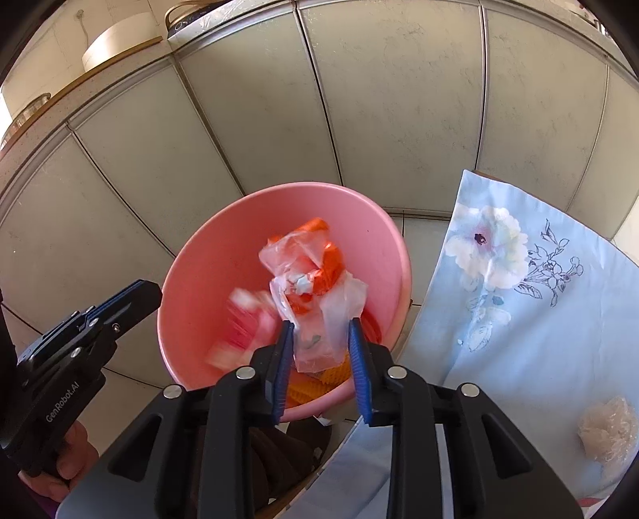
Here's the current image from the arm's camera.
In this photo, of the spot at pixel (393, 255) and the spot at pixel (441, 133), the one closer to the camera is the spot at pixel (393, 255).
The spot at pixel (350, 290) lies at roughly 12.5 cm from the camera.
Subtracting the depth of the spot at pixel (422, 121) from that of the spot at pixel (388, 176) gives 17.4 cm.
From where the picture was taken, the spot at pixel (300, 191) is about 24.7 cm away.
Between the spot at pixel (300, 191) and the spot at pixel (393, 255), the distance is 12.3 cm.
From the viewpoint of this photo, the spot at pixel (198, 104) is 55.8 cm away.
Straight-line distance, the spot at pixel (198, 104) to the spot at pixel (350, 290): 75.7 cm.
